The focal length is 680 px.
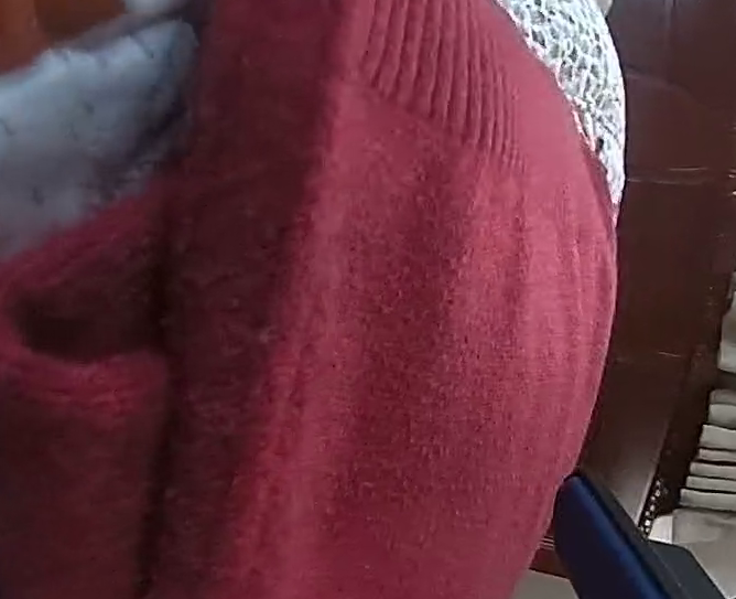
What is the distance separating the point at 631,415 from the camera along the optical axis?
1.238m

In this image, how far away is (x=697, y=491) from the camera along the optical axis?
1.164 m

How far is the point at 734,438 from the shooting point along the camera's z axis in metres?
1.132

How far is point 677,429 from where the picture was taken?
1.221m

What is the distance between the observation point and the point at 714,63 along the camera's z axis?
115.8cm

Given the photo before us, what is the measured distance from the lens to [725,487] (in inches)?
44.86

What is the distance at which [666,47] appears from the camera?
1.171 meters

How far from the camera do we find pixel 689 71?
116.7cm

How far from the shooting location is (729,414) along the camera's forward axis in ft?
3.751
